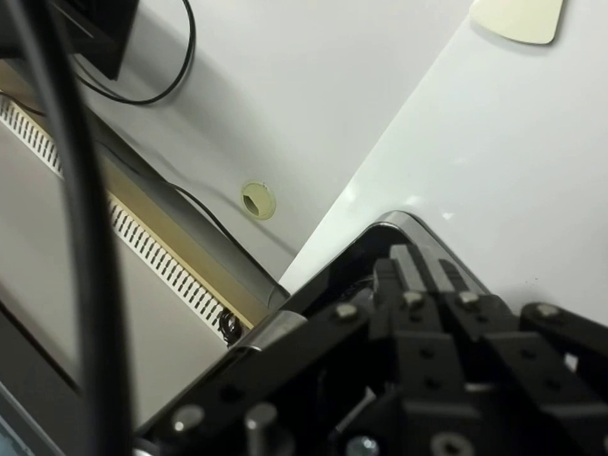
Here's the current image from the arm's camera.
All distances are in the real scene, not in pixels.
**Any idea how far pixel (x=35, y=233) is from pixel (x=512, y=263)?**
Roughly 67.1cm.

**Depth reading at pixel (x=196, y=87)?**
It's about 78.0cm away.

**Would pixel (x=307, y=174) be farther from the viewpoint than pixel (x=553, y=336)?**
Yes

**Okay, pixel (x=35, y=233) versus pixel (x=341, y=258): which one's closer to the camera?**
Pixel (x=341, y=258) is closest.

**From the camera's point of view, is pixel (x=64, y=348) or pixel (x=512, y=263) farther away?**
Looks like pixel (x=64, y=348).

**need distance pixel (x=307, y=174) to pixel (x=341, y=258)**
26.0cm

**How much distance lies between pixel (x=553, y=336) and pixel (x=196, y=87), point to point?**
I get 75.7cm.

